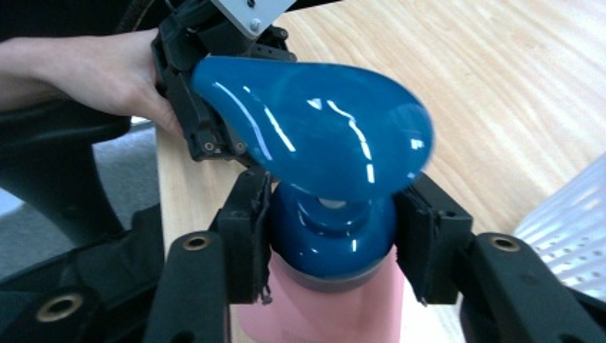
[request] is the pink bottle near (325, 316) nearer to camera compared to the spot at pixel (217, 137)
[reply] yes
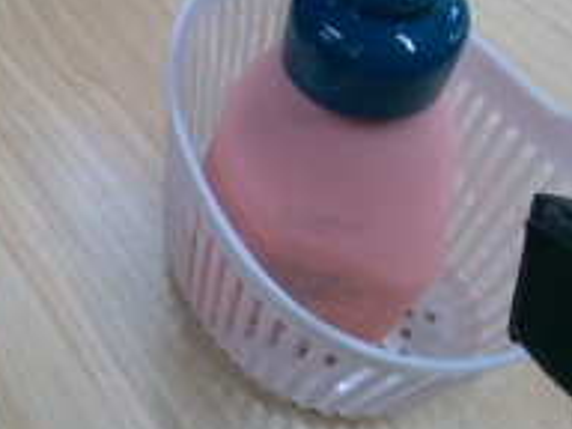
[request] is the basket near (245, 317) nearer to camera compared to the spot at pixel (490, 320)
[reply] yes
